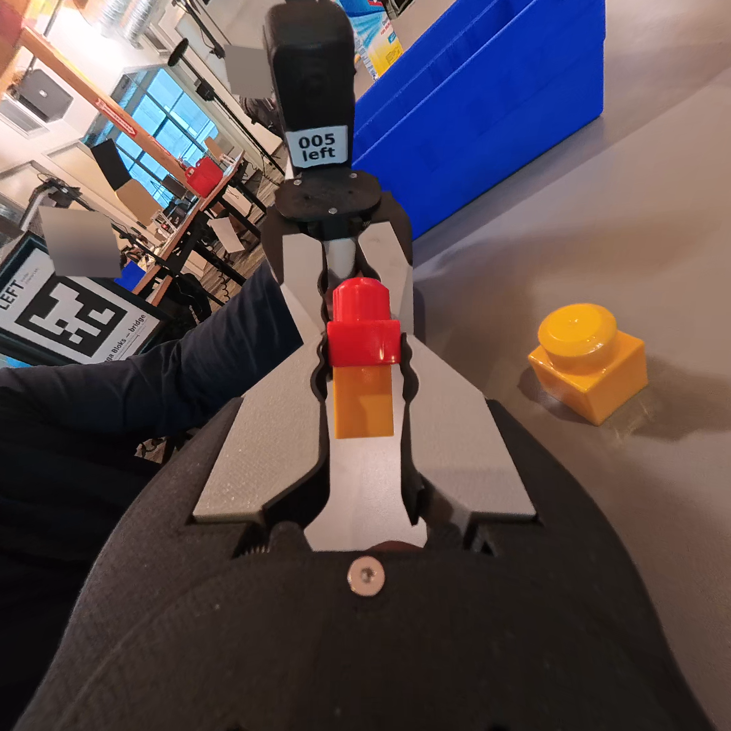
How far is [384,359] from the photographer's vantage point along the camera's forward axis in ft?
0.415

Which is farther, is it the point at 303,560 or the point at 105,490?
the point at 105,490

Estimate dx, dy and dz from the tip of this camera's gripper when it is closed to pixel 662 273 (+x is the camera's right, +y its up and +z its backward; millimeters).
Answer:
(163, 35, -15)

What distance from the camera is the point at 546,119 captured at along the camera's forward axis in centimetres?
25.5

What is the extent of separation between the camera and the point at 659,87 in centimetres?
23.4

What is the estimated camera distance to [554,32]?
8.33 inches

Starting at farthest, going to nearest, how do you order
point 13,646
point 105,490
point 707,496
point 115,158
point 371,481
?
point 115,158 > point 105,490 > point 13,646 > point 371,481 > point 707,496

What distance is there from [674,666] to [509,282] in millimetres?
222

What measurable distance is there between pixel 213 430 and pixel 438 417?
0.201ft

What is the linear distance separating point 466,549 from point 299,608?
3.8 centimetres

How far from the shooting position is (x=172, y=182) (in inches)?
165.40

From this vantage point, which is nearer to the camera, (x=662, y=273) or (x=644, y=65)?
(x=662, y=273)

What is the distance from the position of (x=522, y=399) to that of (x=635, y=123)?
0.775ft

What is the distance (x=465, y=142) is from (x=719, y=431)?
265 millimetres

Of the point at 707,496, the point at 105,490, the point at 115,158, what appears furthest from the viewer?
the point at 115,158

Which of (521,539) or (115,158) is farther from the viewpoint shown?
(115,158)

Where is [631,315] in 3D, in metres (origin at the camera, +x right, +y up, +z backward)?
(0.145, 0.027, -0.167)

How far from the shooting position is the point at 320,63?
0.514ft

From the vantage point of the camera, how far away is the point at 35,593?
278mm

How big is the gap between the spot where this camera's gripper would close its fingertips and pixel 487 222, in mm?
205

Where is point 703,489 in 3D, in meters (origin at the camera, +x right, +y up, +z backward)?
(0.132, -0.048, -0.120)

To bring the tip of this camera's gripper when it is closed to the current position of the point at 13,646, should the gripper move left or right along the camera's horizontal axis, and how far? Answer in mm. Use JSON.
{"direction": "left", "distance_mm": 289}

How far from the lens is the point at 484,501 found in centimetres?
6.5

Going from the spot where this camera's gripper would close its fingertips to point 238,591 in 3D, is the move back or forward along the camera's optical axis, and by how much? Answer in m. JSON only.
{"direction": "back", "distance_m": 0.105}

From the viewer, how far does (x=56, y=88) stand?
3.878m

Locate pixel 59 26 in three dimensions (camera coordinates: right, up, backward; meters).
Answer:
(-3.615, 4.002, -3.624)

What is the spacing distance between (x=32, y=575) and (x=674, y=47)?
714mm
